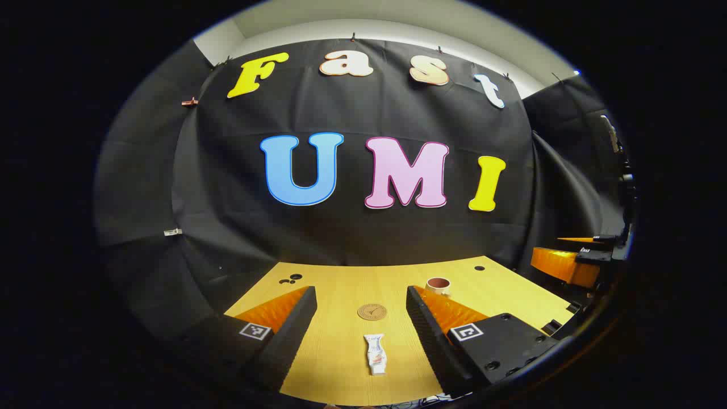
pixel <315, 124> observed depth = 64.5 cm
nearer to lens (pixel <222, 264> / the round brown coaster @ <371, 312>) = the round brown coaster @ <371, 312>
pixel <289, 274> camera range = 68.7 cm
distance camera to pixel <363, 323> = 42.0 cm
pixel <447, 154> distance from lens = 70.0 cm
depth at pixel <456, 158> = 70.4 cm
